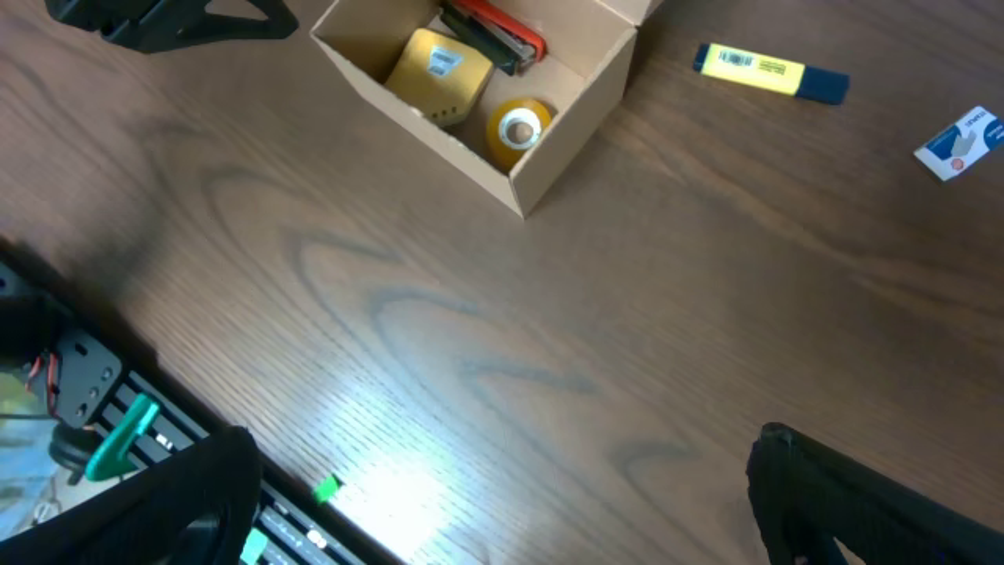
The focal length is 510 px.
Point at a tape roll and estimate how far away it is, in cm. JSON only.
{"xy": [521, 118], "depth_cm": 42.3}
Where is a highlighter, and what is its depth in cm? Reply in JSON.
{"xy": [738, 65], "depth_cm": 40.9}
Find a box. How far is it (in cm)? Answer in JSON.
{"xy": [364, 29], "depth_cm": 40.4}
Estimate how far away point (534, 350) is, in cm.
41.3
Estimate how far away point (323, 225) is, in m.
0.454
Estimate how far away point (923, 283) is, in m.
0.379
